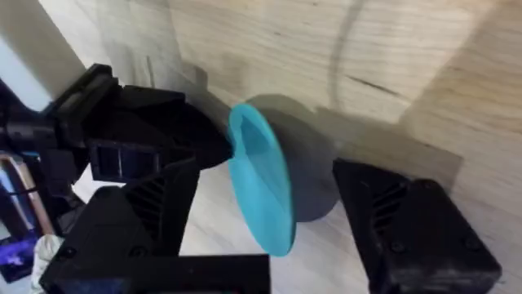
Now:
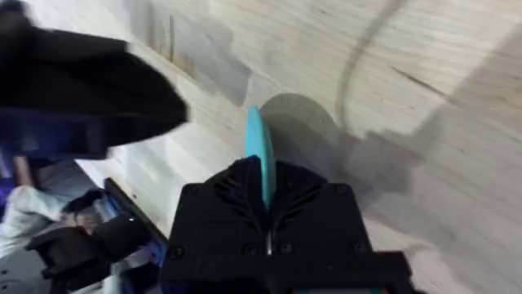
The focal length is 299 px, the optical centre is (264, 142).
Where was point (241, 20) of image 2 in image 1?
[208, 52]
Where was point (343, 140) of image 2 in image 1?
[319, 150]
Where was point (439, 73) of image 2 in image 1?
[389, 75]
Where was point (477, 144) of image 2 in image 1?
[439, 136]
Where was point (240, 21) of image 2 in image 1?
[207, 53]
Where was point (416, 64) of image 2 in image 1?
[367, 69]
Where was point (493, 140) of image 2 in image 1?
[452, 130]
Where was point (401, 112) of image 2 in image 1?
[364, 116]
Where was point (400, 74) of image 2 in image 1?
[355, 81]
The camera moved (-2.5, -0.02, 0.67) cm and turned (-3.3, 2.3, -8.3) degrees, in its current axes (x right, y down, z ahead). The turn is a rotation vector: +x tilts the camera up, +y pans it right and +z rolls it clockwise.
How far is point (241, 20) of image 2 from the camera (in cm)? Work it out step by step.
Match in image 1: (208, 52)
Lens distortion: small
With the camera's turn undone = (208, 52) rotated by (3.3, -2.3, 8.3) degrees = (210, 24)
Shift in x = 210 - 241 = -31 px
Pixels from centre = 210 - 264 = -54 px
Depth = (focal length * move right - pixels from centre * move ahead) / shift = (299 * (-2.5) - (-54) * 0.67) / (-31) = (-747.5 - (-36.18)) / (-31) = -711.32 / (-31) = 22.9 cm
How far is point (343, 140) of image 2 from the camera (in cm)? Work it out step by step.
Match in image 1: (319, 150)
Lens distortion: small
With the camera's turn undone = (319, 150) rotated by (3.3, -2.3, 8.3) degrees = (306, 140)
Shift in x = 306 - 343 = -37 px
Pixels from centre = 306 - 264 = 42 px
Depth = (focal length * move right - pixels from centre * move ahead) / shift = (299 * (-2.5) - 42 * 0.67) / (-37) = (-747.5 - 28.14) / (-37) = -775.64 / (-37) = 21.0 cm
